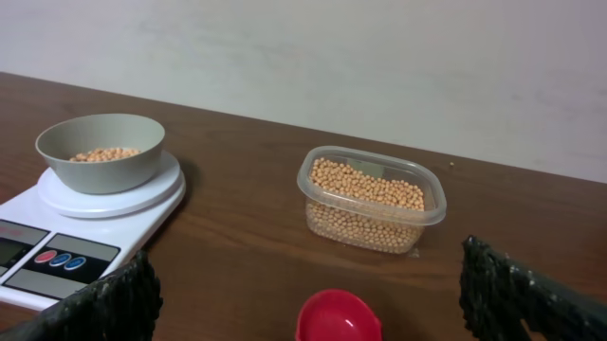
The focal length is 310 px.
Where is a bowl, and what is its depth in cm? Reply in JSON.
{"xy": [106, 131], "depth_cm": 37.1}
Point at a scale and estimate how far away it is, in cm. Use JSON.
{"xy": [74, 233], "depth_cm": 28.7}
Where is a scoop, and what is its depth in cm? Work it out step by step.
Location: (338, 318)
Opposite edges: (299, 314), (374, 314)
Size in the image = 374 - 299 = 75 px
Real size ≈ 5.8 cm
Distance = focal length * real size / size in the image = 310 * 5.8 / 75 = 24.0 cm
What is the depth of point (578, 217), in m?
0.465
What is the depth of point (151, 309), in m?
0.098
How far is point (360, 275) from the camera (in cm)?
31.6
